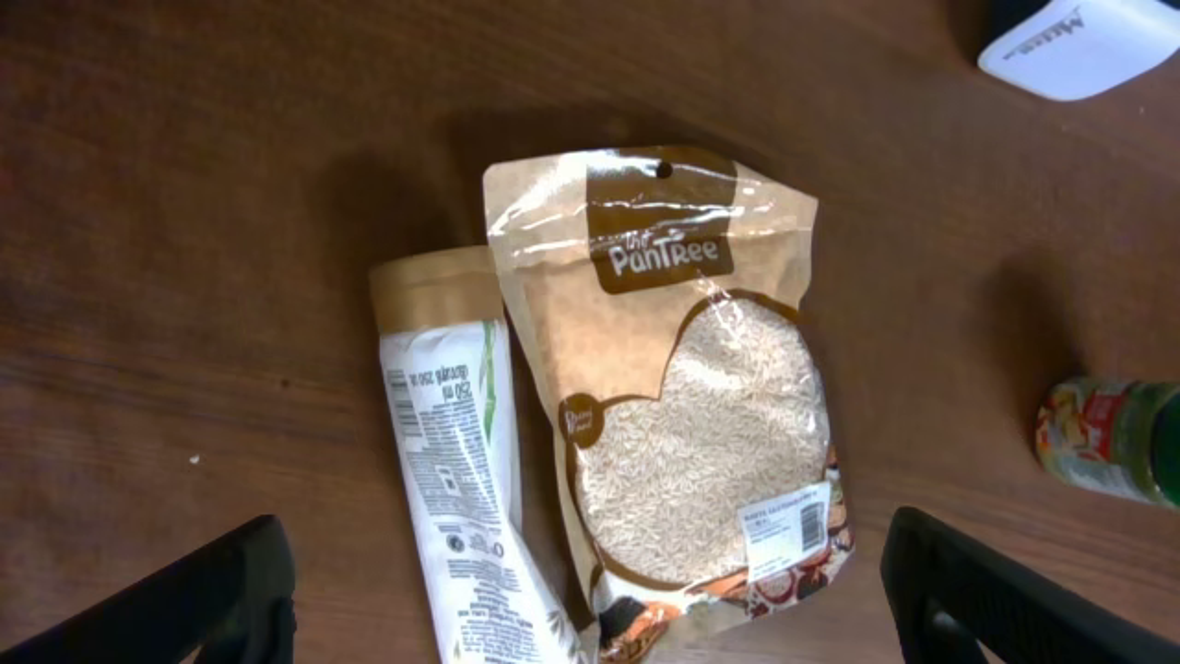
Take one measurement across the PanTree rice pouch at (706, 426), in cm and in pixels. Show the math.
True span ≈ 22.3 cm
Opposite edges: (633, 150), (757, 617)
Span in the image = √((757 - 633)² + (617 - 150)²) = 483 px
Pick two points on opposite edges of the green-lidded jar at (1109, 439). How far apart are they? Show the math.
True span ≈ 6.2 cm
Opposite edges: (1106, 492), (1113, 381)
Span in the image = √((1113 - 1106)² + (492 - 381)²) = 111 px
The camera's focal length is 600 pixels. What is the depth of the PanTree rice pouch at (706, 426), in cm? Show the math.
Depth = focal length · true span / span in the image = 600 · 22.3 / 483 = 27.7 cm
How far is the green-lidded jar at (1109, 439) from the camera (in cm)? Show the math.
Depth = focal length · true span / span in the image = 600 · 6.2 / 111 = 33.5 cm
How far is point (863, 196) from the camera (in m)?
0.328
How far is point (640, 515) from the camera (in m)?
0.264
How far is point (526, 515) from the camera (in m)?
0.269
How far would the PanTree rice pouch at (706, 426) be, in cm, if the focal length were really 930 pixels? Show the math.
Depth = focal length · true span / span in the image = 930 · 22.3 / 483 = 42.9 cm
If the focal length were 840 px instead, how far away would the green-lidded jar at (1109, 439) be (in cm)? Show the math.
Depth = focal length · true span / span in the image = 840 · 6.2 / 111 = 46.9 cm
